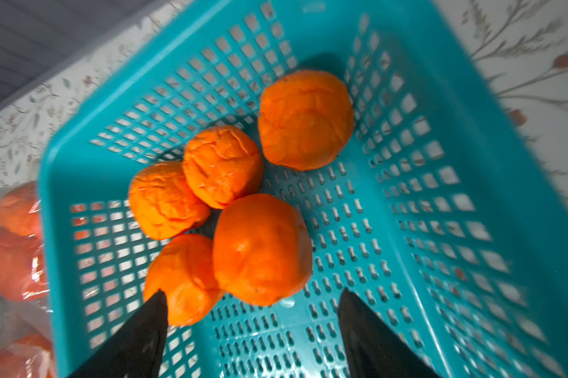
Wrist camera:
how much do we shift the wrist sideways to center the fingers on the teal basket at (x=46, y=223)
15.9 cm to the left
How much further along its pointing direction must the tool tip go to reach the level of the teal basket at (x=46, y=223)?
~7.3 cm
